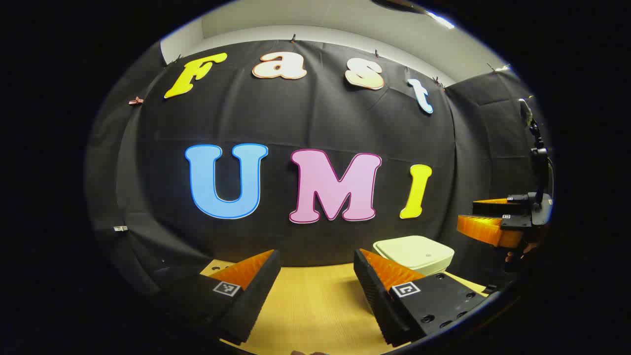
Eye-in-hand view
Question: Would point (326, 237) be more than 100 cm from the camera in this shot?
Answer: nope

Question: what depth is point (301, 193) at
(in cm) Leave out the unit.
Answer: 56.9

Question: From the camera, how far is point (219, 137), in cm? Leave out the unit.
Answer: 48.3

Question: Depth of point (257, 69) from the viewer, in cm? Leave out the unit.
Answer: 47.8

